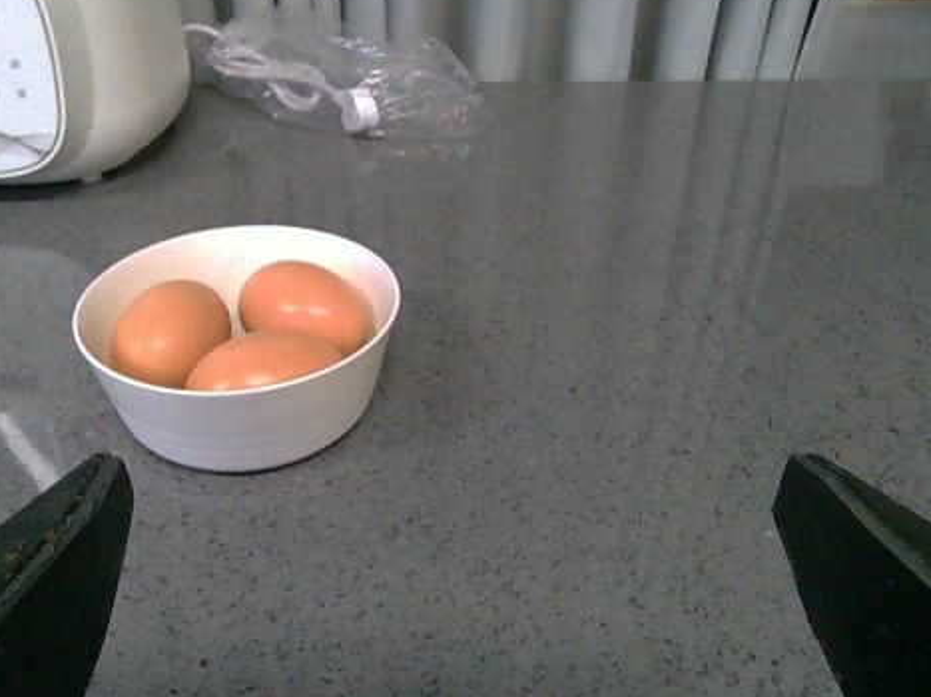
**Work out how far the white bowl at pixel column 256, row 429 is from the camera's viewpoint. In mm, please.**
255mm

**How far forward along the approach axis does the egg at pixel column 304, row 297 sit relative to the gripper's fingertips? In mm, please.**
189mm

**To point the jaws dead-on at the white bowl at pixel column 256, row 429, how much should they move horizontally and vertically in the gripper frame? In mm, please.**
46mm left, then 95mm down

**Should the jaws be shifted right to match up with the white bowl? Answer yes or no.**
No

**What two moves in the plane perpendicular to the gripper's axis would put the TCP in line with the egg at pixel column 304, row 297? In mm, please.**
36mm left, then 83mm down

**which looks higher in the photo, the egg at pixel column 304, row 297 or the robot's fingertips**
The egg at pixel column 304, row 297

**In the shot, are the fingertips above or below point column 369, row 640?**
Above

